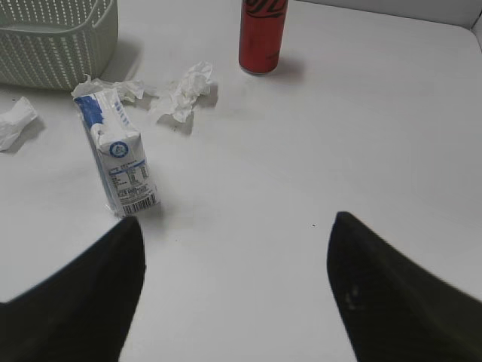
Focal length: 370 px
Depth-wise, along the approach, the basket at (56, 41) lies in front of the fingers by 32.4 cm.
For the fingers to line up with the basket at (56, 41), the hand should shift 19.0 cm to the left.
